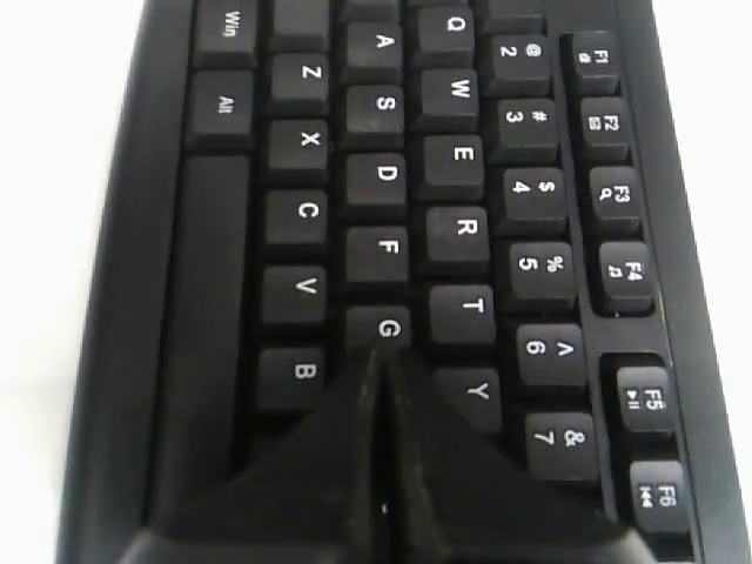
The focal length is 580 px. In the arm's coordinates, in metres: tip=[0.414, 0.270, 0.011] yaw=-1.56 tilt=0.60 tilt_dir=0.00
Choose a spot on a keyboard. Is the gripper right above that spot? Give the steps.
Keyboard: pixel (440, 179)
Spot straight below the gripper: (381, 420)
Gap right in the picture ≈ 0.014 m
Gap up in the picture ≈ 0.056 m
Picture right, in the arm's axes = (cos(yaw), sin(yaw)) = (cos(-1.56), sin(-1.56)) = (0.011, -1.000)
Picture up, in the arm's axes = (-sin(yaw), cos(yaw)) = (1.000, 0.011)
Move = gap right × picture right + gap up × picture up = 0.014 × (0.011, -1.000) + 0.056 × (1.000, 0.011) = (0.056, -0.013) m
Target = tip + move = (0.414, 0.270) + (0.056, -0.013) = (0.470, 0.257) m
Distance to move = √(0.056² + (-0.013)²) = 0.057 m
Lined up (within 0.02 m)? 0.057 ≥ 0.02, so no
